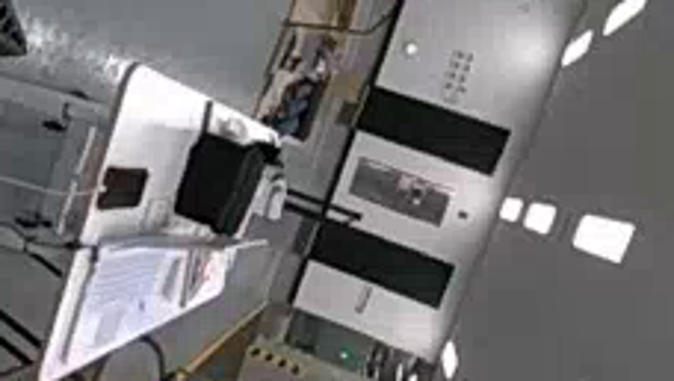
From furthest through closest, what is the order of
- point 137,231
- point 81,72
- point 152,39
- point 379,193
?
1. point 379,193
2. point 152,39
3. point 81,72
4. point 137,231

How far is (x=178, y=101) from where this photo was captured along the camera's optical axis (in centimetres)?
126.7

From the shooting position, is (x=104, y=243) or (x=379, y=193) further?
(x=379, y=193)

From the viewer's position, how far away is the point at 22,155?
195.8 centimetres

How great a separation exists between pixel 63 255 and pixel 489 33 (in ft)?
27.704

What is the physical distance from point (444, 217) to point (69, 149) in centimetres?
816.6

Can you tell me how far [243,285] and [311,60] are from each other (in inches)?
109.88

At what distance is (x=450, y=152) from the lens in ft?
32.648

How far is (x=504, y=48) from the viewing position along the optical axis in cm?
976.2

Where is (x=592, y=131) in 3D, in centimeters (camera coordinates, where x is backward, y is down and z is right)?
(-681.2, -58.0, 252.7)

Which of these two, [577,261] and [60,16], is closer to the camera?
[60,16]

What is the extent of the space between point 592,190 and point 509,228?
2.951 meters

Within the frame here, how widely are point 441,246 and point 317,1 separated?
18.574ft

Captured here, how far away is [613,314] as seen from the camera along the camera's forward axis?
4.358 metres

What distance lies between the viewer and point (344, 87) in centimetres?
681.6

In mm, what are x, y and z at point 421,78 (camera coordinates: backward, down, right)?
(-9944, -1673, 1221)

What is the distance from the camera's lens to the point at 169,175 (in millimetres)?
1339

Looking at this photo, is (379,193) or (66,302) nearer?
(66,302)

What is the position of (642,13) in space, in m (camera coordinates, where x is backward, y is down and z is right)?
(-6.776, -1.727, 2.959)

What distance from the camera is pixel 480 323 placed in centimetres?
818.1

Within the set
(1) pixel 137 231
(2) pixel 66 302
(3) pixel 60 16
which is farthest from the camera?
(3) pixel 60 16

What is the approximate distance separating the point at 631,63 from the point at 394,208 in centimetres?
438.2

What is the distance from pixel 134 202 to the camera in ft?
3.875
